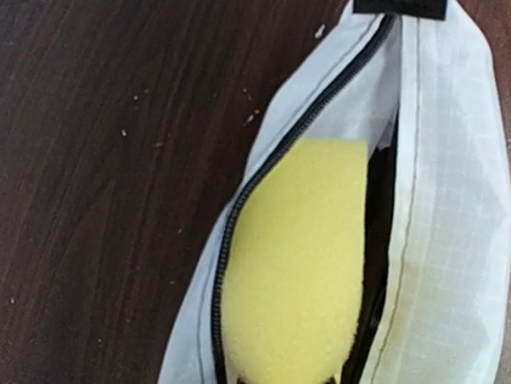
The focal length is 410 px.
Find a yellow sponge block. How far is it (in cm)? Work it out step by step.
Location: (293, 274)
Endpoints: (225, 276), (361, 282)
Apparent size = √((361 − 225)² + (282 − 276)²) = 136 px
Actual size ≈ 2.9 cm
Distance from the camera = focal length × actual size / apparent size = 410 × 2.9 / 136 = 8.7 cm
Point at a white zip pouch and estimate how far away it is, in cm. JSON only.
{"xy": [408, 82], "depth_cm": 11.0}
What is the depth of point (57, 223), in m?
0.214
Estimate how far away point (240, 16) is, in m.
0.234
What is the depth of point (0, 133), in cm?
24.4
